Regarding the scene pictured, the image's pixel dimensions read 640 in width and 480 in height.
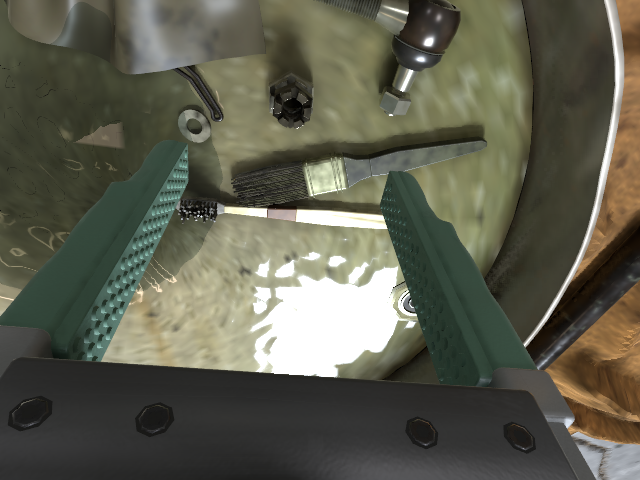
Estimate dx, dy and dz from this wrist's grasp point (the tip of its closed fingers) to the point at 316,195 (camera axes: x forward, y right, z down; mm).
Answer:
(124, 10, -6)

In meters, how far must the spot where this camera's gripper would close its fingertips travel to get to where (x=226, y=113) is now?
0.12

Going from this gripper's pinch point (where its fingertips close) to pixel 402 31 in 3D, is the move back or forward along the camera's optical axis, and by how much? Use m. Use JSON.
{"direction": "forward", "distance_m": 0.053}

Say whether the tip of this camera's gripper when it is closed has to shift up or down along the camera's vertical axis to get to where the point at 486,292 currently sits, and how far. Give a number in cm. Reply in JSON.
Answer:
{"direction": "down", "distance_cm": 4.0}

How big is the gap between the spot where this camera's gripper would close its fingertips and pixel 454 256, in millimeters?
76

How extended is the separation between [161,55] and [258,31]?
56 mm

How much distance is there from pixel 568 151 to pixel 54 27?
1.021 ft

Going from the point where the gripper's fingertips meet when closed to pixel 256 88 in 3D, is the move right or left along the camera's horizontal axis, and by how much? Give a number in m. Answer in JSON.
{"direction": "left", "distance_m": 0.027}

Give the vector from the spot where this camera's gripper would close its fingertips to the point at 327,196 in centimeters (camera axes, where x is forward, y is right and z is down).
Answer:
(13.4, 1.8, -0.6)

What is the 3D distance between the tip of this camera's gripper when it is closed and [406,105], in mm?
119

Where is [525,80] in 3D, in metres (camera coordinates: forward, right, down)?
(0.262, 0.131, -0.102)

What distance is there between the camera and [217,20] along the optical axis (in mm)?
230

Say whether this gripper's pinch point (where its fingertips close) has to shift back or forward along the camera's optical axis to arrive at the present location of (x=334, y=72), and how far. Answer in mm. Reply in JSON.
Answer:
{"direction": "forward", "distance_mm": 86}

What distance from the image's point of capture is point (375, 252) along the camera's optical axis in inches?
13.08

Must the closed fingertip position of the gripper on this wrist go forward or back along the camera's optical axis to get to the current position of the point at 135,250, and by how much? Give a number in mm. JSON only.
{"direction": "back", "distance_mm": 59}

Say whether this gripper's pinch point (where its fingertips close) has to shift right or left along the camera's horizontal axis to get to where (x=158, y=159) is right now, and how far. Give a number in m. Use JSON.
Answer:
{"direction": "left", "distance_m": 0.042}

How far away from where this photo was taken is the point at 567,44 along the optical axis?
0.731 feet

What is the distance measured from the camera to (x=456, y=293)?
0.10 m

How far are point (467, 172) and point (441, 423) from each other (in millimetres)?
262

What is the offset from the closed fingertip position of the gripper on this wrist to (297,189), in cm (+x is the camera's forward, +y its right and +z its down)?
(12.1, -0.3, -0.9)
